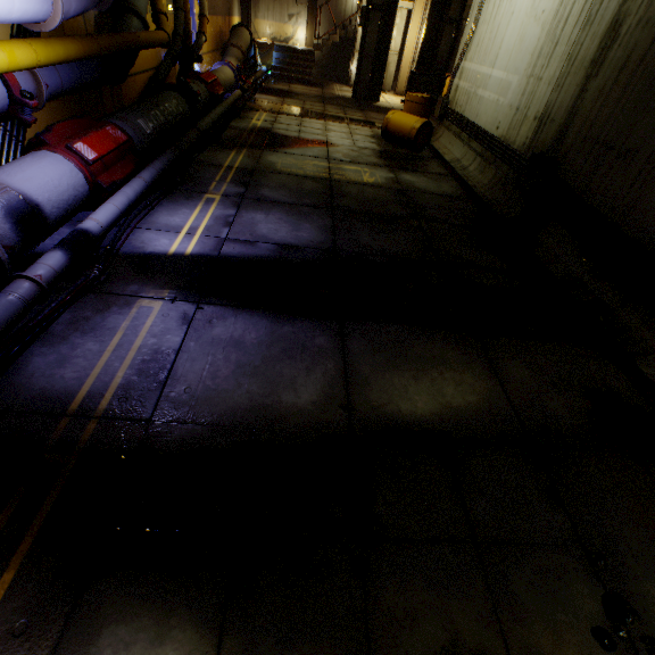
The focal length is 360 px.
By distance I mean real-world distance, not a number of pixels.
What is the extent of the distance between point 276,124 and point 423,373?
978cm

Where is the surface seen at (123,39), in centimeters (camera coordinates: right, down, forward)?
(-309, -434, 567)

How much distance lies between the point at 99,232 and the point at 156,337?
70.8 inches

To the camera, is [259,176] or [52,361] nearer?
[52,361]

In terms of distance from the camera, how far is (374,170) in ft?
27.7

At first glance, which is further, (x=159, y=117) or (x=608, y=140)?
(x=159, y=117)

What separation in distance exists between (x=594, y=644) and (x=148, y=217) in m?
6.03

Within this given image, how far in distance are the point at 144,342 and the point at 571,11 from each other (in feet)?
27.7

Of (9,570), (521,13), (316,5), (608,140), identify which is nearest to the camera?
(9,570)

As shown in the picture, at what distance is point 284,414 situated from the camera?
9.34ft

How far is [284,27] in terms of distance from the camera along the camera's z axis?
65.9ft

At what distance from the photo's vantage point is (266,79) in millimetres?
17156

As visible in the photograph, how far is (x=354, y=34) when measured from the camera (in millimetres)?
18289

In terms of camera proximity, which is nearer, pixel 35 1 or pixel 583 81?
pixel 35 1

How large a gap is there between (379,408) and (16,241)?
375 centimetres

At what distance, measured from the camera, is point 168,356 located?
316 cm

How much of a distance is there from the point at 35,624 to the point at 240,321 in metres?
2.53

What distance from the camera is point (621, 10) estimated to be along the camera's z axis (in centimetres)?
533

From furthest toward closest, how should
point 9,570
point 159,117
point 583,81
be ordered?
point 159,117 > point 583,81 > point 9,570

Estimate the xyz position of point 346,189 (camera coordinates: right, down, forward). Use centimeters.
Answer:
(36, -265, 717)

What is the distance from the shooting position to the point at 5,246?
335cm

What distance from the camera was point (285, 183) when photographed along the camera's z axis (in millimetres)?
6948

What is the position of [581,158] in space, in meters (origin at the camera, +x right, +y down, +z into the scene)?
(3.89, -2.56, 5.73)
